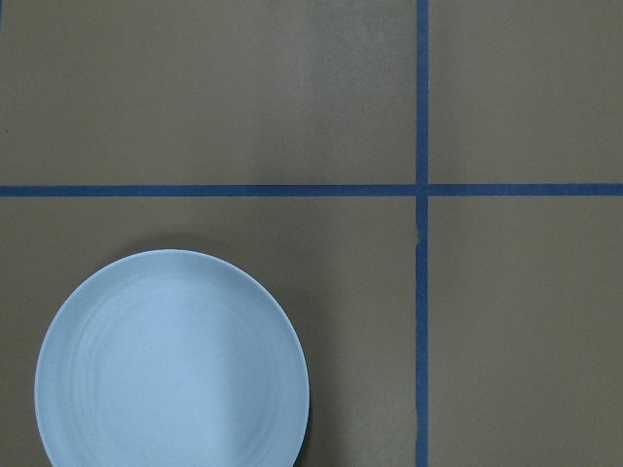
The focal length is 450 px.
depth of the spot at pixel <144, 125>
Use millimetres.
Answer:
In this image, the depth of the spot at pixel <144, 125> is roughly 406 millimetres.
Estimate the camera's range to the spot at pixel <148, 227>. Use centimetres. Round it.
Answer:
The spot at pixel <148, 227> sits 40 centimetres from the camera.
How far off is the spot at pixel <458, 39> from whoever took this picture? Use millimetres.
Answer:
The z-distance from the camera to the spot at pixel <458, 39> is 387 millimetres.
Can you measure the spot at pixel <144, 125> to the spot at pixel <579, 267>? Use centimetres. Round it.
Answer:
The spot at pixel <579, 267> lies at a distance from the spot at pixel <144, 125> of about 39 centimetres.
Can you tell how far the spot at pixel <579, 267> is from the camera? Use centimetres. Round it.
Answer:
Relative to the camera, the spot at pixel <579, 267> sits at a depth of 37 centimetres.
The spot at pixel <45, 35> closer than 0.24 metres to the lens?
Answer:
Nope
